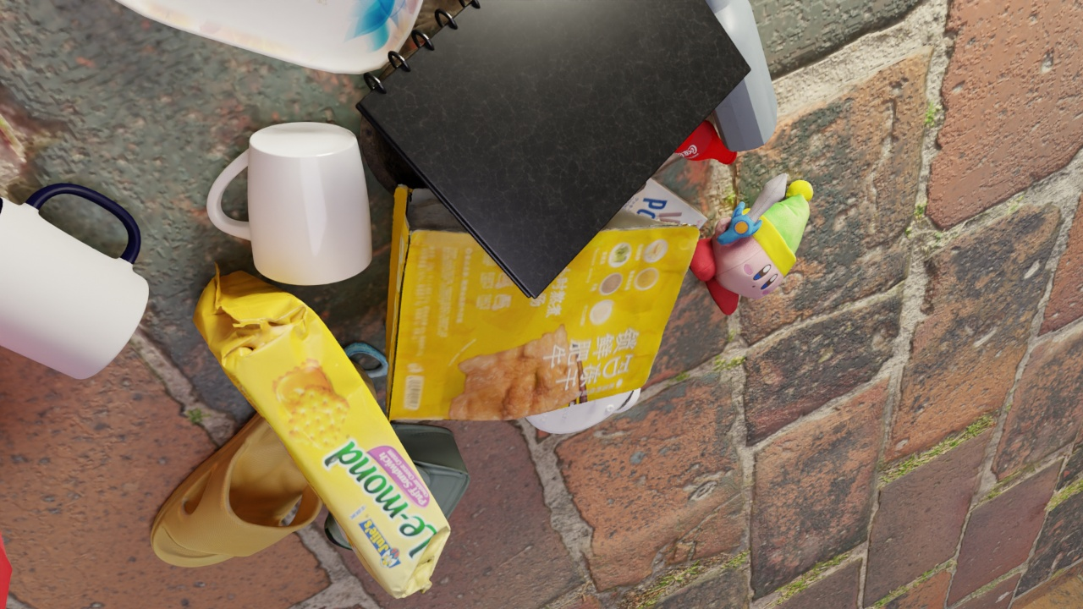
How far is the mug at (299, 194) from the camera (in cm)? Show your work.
Opposite edges: (206, 203), (369, 203)
Physical size across the view: about 11.1 cm
Size in pixels = 369 - 206 = 163 px
Focal length: about 780 px
Depth = focal length * physical size / size in pixels = 780 * 11.1 / 163 = 53.1 cm
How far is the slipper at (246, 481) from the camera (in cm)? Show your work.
Opposite edges: (162, 560), (286, 448)
Physical size across the view: about 14.5 cm
Size in pixels = sqrt((286 - 162)^2 + (560 - 448)^2) = 167 px
Depth = focal length * physical size / size in pixels = 780 * 14.5 / 167 = 67.7 cm
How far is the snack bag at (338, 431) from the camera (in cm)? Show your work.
Opposite edges: (217, 268), (433, 569)
Physical size across the view: about 26.4 cm
Size in pixels = sqrt((433 - 217)^2 + (569 - 268)^2) = 370 px
Depth = focal length * physical size / size in pixels = 780 * 26.4 / 370 = 55.7 cm
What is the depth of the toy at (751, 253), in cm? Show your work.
Opposite edges: (706, 285), (812, 188)
Physical size across the view: about 13.8 cm
Size in pixels = sqrt((812 - 706)^2 + (285 - 188)^2) = 144 px
Depth = focal length * physical size / size in pixels = 780 * 13.8 / 144 = 74.8 cm
